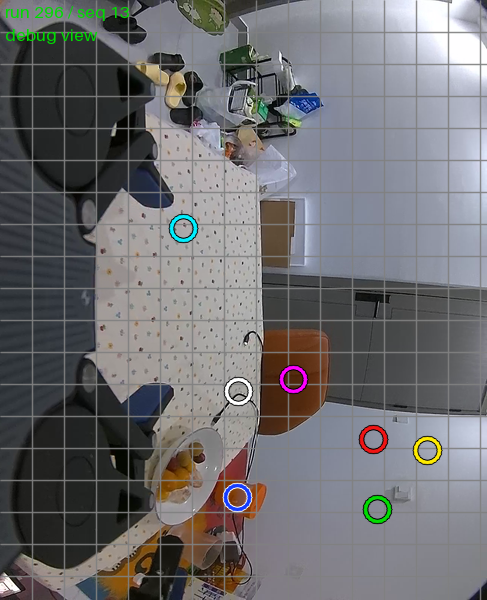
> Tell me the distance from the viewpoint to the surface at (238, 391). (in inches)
24.5
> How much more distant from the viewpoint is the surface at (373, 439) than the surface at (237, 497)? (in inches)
31.6
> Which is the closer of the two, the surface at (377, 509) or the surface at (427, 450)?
surface at (377, 509)
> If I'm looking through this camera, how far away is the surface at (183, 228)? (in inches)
16.4
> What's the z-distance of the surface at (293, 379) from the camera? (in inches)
35.6
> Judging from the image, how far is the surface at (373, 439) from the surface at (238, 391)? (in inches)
49.2
